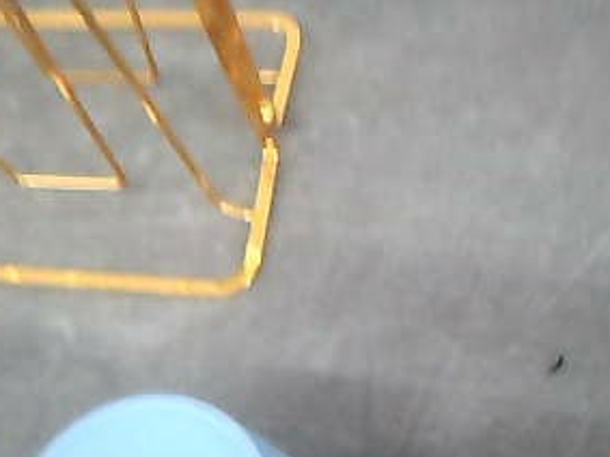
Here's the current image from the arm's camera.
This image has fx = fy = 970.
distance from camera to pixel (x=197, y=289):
34.7 cm
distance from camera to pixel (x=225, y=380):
32.7 cm
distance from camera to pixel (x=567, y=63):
36.7 cm
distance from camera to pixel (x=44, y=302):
35.7 cm
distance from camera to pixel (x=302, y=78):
38.8 cm
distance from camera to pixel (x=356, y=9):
40.1 cm
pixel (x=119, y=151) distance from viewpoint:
38.6 cm
